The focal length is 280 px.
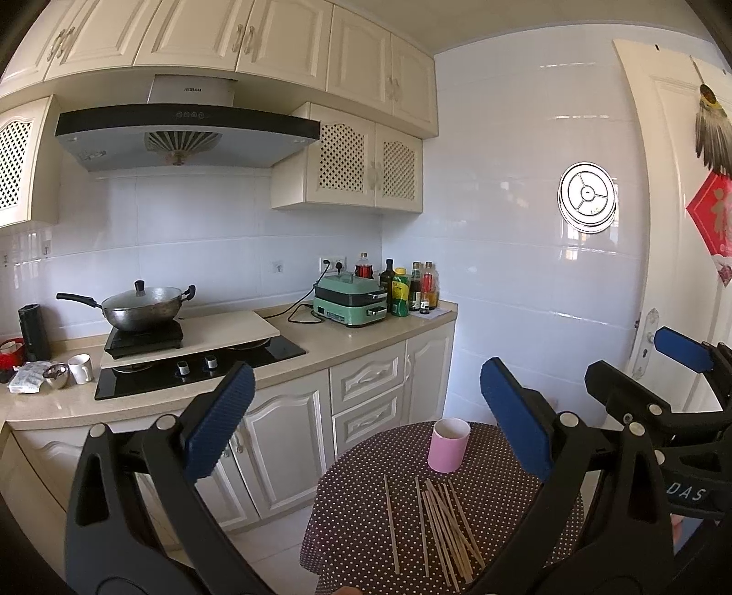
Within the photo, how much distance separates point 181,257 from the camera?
1.031 metres

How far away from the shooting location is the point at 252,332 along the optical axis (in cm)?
92.3

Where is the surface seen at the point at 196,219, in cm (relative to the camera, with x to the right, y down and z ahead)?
(-74.9, -27.6, 105.5)

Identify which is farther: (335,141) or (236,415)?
(335,141)

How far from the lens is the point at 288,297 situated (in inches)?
55.81

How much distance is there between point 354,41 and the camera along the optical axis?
925 mm

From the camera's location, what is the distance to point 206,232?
109.4 centimetres

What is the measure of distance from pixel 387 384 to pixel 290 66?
1.334 m

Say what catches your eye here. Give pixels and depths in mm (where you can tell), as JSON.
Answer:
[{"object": "chopsticks", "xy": [439, 530]}, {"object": "range hood", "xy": [187, 132]}, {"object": "pink cup", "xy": [449, 445], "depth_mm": 488}]

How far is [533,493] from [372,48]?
5.537ft

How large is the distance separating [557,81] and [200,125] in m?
1.460

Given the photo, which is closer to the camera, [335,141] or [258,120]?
[258,120]

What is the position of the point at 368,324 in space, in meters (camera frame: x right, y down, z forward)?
(0.002, 0.187, 1.266)

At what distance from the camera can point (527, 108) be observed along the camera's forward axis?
39.10 inches

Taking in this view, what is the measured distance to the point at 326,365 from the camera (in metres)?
0.917

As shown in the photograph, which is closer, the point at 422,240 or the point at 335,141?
the point at 335,141

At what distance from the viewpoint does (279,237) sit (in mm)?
1340

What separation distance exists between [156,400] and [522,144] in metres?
1.693
